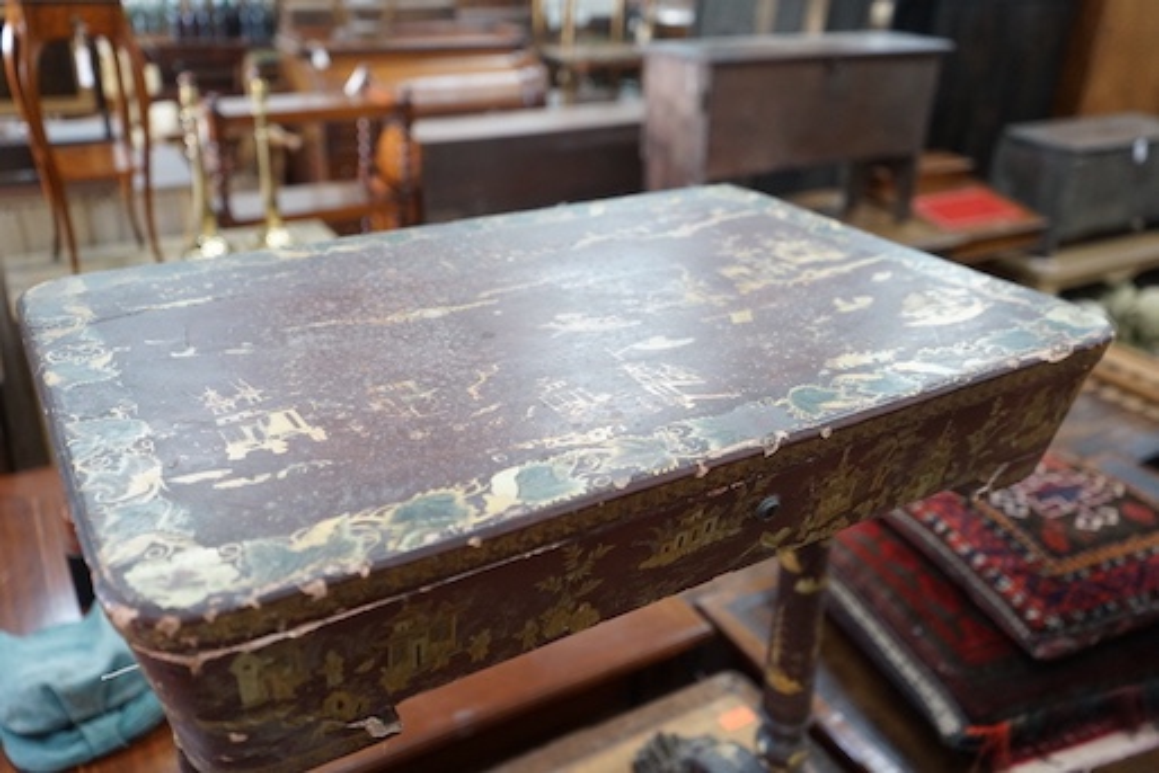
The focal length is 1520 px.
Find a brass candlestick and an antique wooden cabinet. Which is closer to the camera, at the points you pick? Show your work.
Brass candlestick: pixel (197, 167), depth: about 234.9 cm
Antique wooden cabinet: pixel (785, 102), depth: about 289.1 cm
Depths: 234.9 < 289.1
Closer to the camera: brass candlestick
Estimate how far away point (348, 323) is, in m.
1.670
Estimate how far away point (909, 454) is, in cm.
163.3
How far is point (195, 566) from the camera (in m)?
1.422
